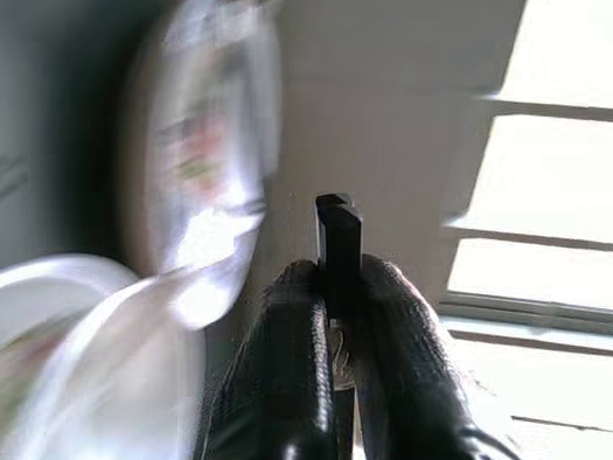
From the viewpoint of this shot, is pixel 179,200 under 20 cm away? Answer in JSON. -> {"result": false}
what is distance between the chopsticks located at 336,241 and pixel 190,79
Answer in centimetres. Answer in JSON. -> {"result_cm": 18.2}
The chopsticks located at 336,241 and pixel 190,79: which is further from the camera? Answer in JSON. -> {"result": "pixel 190,79"}
